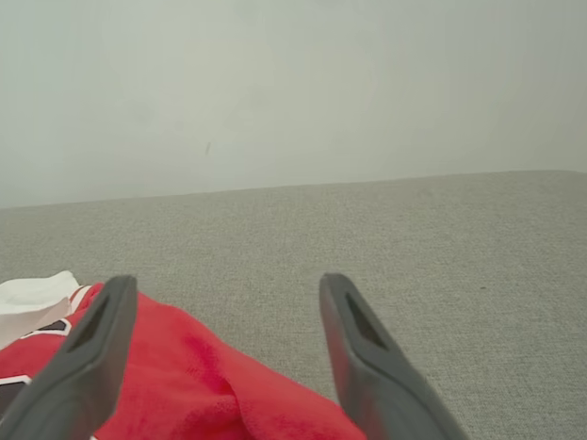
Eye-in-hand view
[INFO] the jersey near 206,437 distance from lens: 184 millimeters.
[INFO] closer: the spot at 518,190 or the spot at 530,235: The spot at 530,235.
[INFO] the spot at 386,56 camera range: 589 millimeters.
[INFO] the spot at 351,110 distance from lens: 619 millimeters.
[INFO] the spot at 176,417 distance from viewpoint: 178 millimeters.
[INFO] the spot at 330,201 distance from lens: 454 millimeters.
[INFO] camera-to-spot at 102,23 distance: 557 millimeters.
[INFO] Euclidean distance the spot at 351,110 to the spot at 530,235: 301 millimeters.
